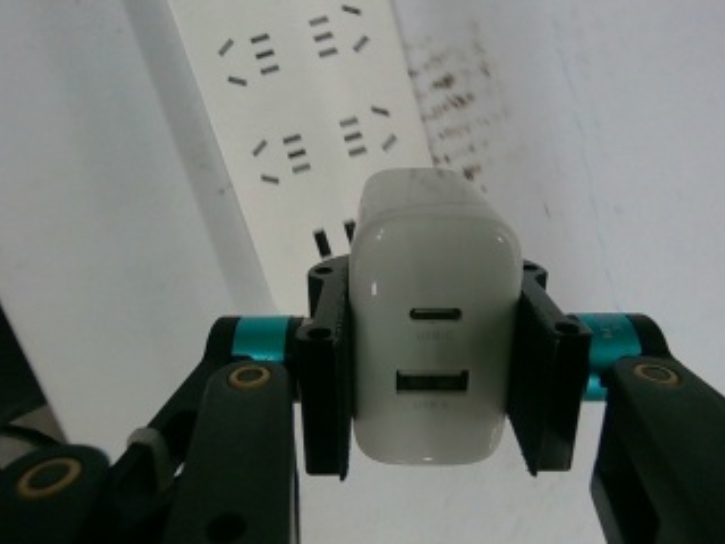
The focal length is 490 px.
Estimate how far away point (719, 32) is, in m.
0.25
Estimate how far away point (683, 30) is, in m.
0.24
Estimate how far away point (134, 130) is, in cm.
23.1
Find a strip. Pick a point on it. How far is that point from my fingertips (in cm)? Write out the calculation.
Where the fingertips would meet: pixel (409, 300), depth ~ 11.2 cm
Strip: pixel (288, 125), depth ~ 21.0 cm
Ahead = object depth - fingertip depth = 21.0 - 11.2 = 9.8 cm
Right of the fingertips ~ -4.4 cm
Down from the fingertips ~ -6.9 cm
Total distance = sqrt(ahead**2 + right**2 + down**2) = sqrt(9.8**2 + (-4.4)**2 + (-6.9)**2) = 12.8 cm
